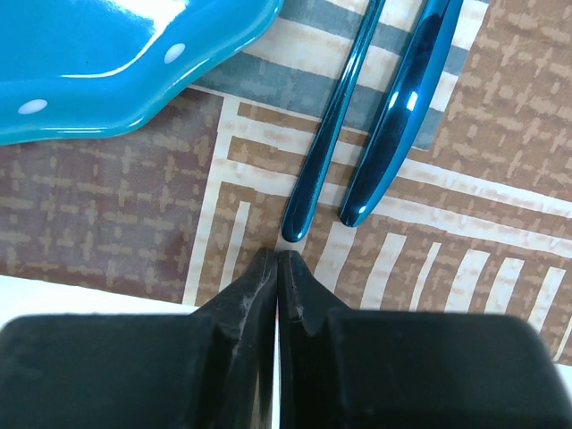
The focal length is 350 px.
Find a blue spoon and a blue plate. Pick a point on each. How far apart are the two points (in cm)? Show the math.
Blue spoon: at (416, 80), depth ~ 12.6 cm
Blue plate: at (90, 67), depth ~ 10.8 cm
Gap across the image ~ 10.8 cm
Depth gap = 12.6 - 10.8 = 1.8 cm
Distance = sqrt(gap across the image**2 + depth gap**2) = sqrt(10.8**2 + 1.8**2) = 10.9 cm
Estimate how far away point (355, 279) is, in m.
0.159
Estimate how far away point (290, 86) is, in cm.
12.5
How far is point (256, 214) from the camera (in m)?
0.142
